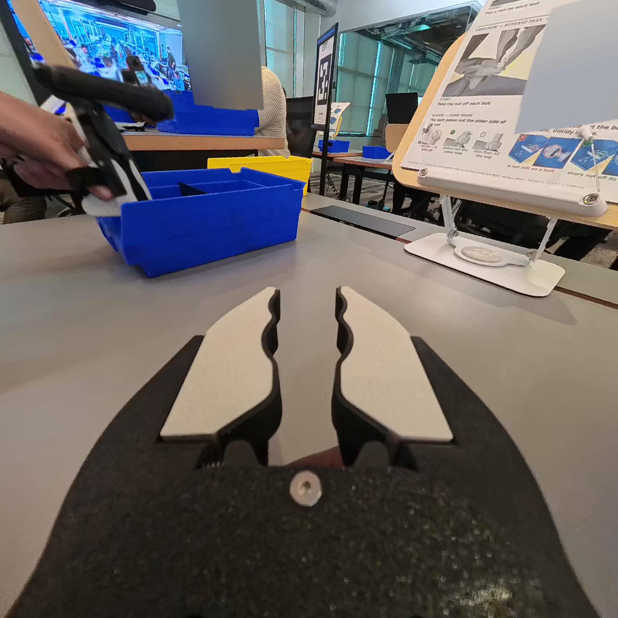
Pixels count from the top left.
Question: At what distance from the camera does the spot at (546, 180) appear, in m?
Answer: 0.309

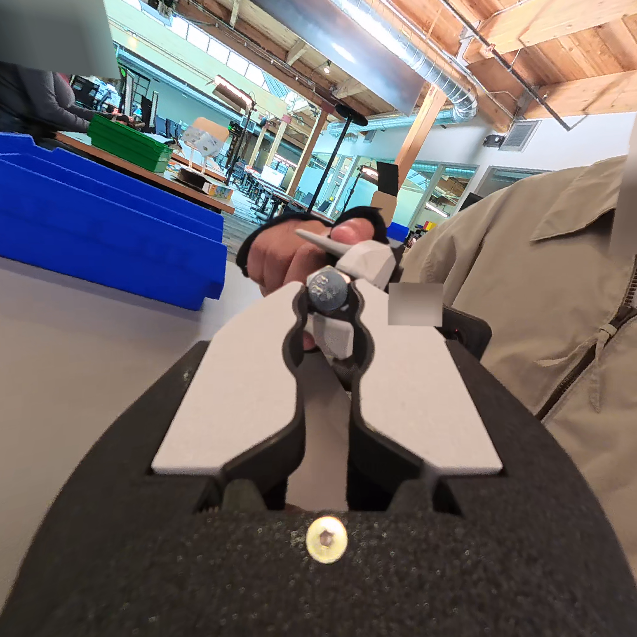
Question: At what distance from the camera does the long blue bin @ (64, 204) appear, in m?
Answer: 0.355

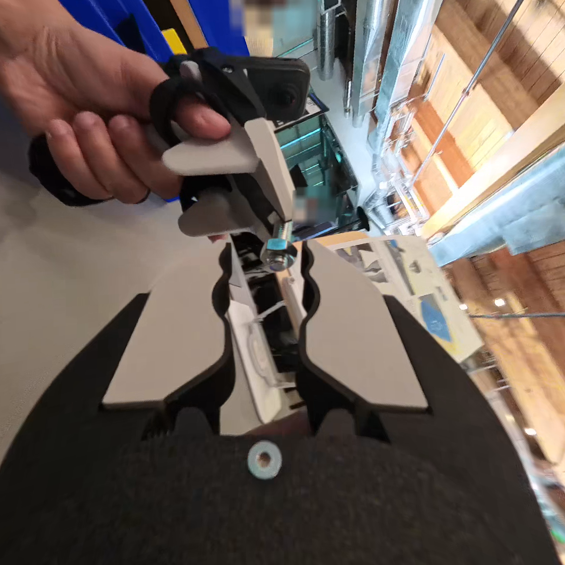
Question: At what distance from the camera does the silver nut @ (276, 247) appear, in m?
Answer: 0.136

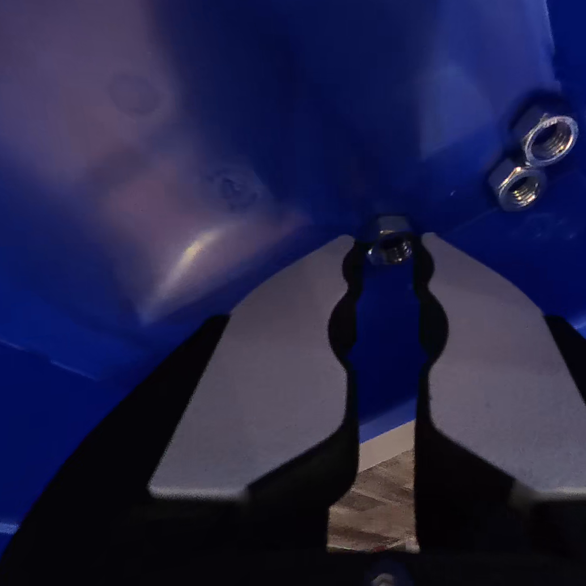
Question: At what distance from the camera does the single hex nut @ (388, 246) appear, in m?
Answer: 0.141

